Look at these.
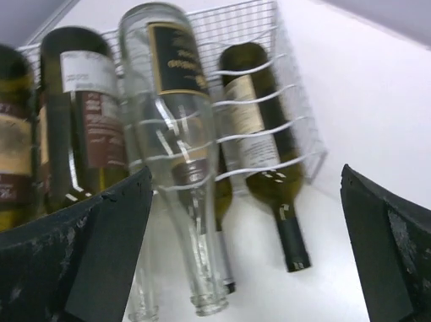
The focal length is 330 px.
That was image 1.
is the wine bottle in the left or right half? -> Left
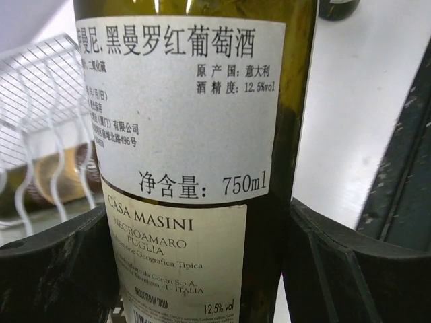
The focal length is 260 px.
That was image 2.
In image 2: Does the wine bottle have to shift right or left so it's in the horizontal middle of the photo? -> Right
